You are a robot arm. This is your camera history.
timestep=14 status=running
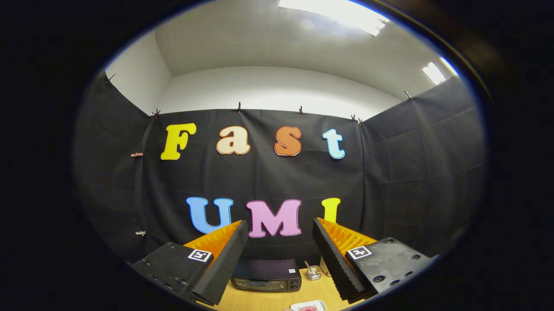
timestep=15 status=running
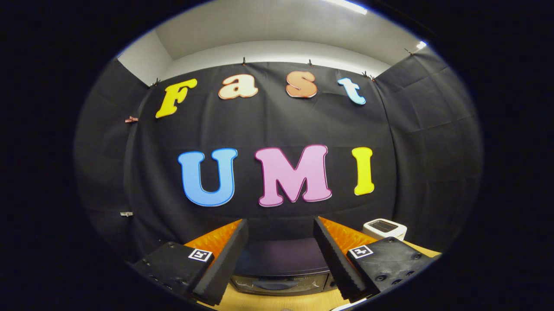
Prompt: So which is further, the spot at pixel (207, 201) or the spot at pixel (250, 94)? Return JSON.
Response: {"value": "spot at pixel (250, 94)"}

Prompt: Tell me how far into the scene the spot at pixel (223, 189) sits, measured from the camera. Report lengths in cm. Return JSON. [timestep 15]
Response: {"value_cm": 59.8}

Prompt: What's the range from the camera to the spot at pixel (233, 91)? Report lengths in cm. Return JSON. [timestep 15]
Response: {"value_cm": 69.5}

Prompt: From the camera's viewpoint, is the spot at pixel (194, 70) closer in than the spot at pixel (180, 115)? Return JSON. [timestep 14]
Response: {"value": false}

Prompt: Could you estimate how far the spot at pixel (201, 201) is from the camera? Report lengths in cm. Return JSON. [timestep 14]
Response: {"value_cm": 76.6}

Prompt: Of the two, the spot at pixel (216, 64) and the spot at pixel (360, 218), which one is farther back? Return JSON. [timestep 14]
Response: {"value": "spot at pixel (216, 64)"}

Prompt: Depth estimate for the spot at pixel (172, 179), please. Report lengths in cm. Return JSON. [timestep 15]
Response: {"value_cm": 56.9}

